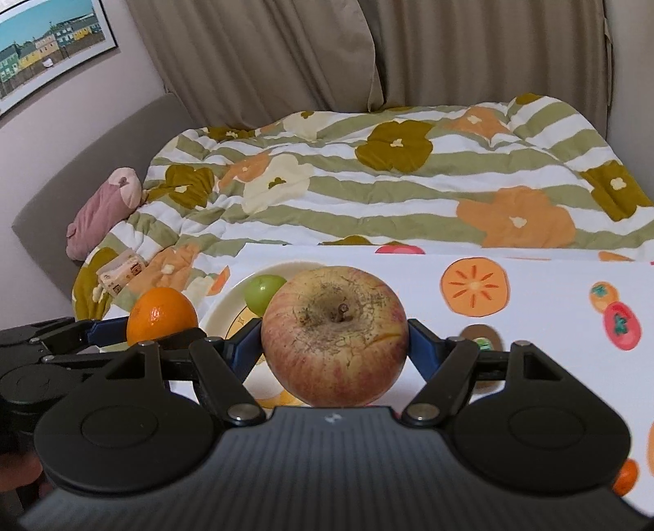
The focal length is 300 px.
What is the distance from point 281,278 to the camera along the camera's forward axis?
1.136 feet

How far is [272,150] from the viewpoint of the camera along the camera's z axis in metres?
1.115

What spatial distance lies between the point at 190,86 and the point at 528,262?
1.719m

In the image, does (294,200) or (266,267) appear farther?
(294,200)

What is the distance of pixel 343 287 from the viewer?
0.418 feet

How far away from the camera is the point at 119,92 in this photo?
43.44 inches

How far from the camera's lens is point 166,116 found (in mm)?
1314

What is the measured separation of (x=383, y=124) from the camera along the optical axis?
3.264 feet

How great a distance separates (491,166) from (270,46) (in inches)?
40.85

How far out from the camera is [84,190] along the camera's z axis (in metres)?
0.911

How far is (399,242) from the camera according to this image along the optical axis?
663 millimetres

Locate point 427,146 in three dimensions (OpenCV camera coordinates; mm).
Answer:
(279, -305, 822)

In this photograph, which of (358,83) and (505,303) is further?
(358,83)

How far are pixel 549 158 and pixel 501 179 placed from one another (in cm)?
17.3

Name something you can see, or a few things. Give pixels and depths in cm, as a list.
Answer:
- pink pillow (102,208): 87.2 cm
- plate (217,315): 35.2 cm
- red-yellow apple (334,335): 11.0 cm

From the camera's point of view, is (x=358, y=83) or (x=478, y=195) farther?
(x=358, y=83)

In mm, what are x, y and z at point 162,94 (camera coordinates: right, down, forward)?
(-960, -892, 1373)

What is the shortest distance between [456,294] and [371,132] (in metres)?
0.839
